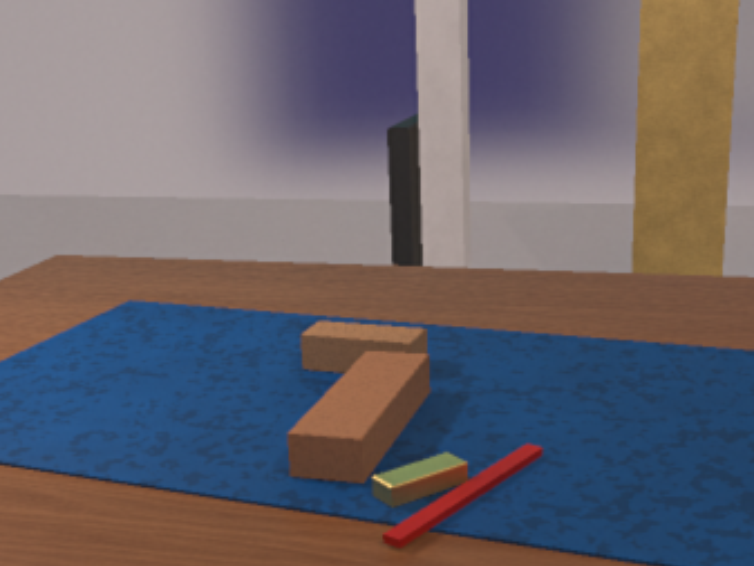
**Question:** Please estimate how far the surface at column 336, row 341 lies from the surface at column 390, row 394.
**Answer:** 12.7 cm

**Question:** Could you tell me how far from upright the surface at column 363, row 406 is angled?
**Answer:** 90°

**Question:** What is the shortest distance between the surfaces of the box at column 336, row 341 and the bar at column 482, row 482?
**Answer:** 14.4 cm

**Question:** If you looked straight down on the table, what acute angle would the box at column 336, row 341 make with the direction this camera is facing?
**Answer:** 68°

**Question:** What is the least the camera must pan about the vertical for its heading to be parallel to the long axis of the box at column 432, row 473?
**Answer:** 56°

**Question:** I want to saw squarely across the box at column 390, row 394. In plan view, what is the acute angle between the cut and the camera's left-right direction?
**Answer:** 18°

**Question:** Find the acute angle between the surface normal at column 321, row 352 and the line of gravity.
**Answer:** 90°

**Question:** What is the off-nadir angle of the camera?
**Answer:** 75°

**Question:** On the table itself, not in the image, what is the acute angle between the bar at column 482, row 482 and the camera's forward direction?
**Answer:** 39°

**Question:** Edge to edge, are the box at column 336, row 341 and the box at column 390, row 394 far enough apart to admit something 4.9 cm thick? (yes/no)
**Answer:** no

